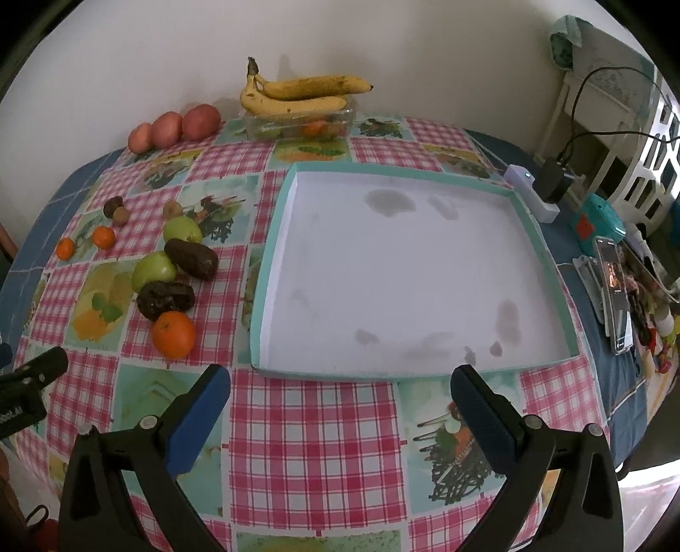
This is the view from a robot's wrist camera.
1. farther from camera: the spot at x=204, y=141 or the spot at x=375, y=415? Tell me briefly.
Probably the spot at x=204, y=141.
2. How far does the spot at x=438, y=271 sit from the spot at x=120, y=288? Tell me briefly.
Looks like 335mm.
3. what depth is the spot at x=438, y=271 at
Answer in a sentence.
It's 234mm away.
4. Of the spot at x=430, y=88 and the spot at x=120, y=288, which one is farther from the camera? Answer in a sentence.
The spot at x=430, y=88 is the more distant one.
